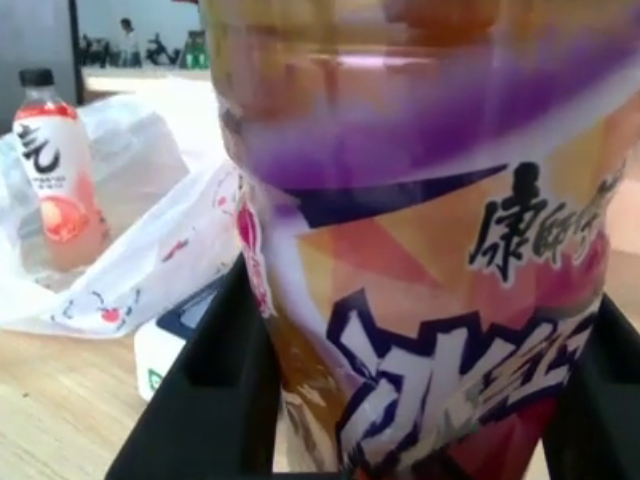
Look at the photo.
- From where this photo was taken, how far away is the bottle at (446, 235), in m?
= 0.062
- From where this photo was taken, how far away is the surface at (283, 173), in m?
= 0.066
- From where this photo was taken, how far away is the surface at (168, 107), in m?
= 0.535
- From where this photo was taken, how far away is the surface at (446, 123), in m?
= 0.056
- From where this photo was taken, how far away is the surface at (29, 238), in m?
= 0.562
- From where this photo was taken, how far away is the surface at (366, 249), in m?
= 0.065
